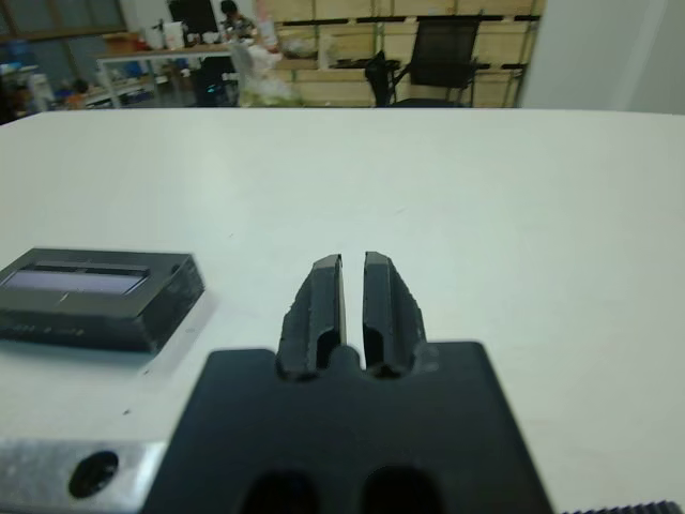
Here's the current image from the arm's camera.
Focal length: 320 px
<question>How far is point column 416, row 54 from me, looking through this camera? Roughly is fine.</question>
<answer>215cm</answer>
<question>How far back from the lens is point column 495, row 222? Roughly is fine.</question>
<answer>26cm</answer>
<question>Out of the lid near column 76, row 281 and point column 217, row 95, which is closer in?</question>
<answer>The lid near column 76, row 281</answer>
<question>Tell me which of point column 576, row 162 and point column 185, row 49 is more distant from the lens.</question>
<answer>Point column 185, row 49</answer>
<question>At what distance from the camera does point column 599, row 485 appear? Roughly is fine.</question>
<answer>11cm</answer>
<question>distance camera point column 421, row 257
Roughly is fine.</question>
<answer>22cm</answer>
